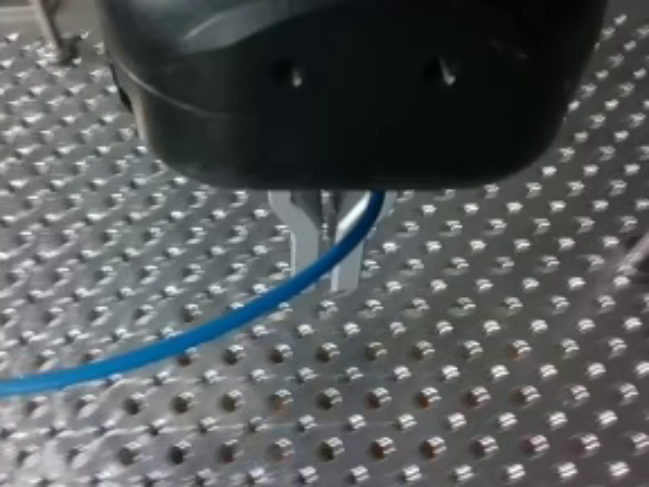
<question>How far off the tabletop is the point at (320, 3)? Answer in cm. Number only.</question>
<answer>22.7</answer>
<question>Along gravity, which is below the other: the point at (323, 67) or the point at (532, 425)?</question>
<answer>point at (532, 425)</answer>
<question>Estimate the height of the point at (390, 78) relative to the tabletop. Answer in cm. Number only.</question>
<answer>21.7</answer>
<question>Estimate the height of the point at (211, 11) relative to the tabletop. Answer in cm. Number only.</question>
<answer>22.5</answer>
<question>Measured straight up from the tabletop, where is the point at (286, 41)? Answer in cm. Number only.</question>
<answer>22.2</answer>
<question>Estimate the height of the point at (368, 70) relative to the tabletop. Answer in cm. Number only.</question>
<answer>21.8</answer>
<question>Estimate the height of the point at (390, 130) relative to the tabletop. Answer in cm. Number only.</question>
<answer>20.8</answer>
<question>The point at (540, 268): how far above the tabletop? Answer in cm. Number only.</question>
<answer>0.0</answer>
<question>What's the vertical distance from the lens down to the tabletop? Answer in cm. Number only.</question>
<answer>27.9</answer>
